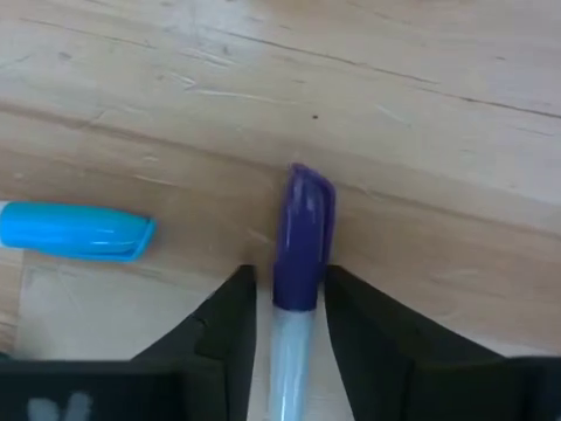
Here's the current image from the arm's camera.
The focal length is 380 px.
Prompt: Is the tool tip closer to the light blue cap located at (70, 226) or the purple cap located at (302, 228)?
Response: The purple cap.

